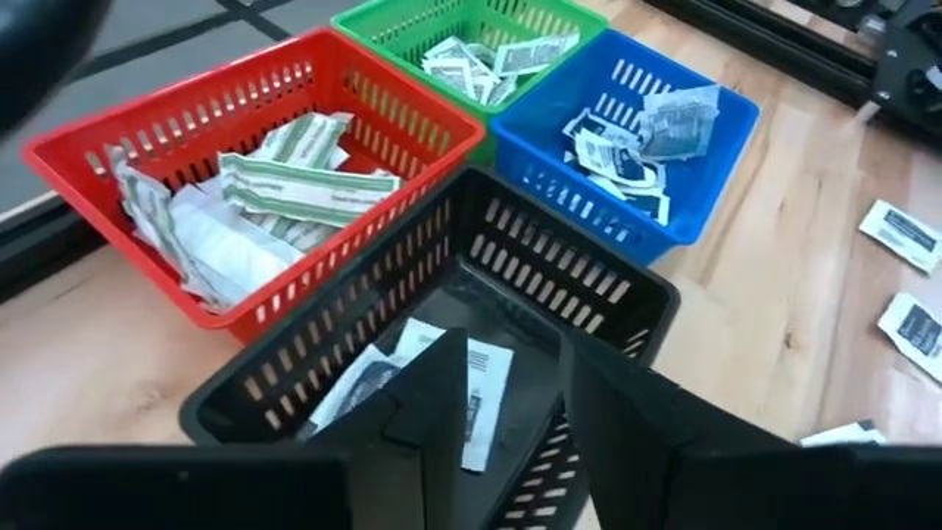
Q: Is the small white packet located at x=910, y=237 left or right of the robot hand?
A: Right.
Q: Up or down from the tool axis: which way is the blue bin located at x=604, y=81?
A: Up.
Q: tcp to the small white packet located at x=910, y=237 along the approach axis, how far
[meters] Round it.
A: 0.23 meters.
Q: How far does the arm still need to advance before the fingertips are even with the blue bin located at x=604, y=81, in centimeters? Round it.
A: 26 centimeters.
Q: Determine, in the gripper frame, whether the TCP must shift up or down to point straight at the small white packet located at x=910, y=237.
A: Down.
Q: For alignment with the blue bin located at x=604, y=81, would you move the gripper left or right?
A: Right.
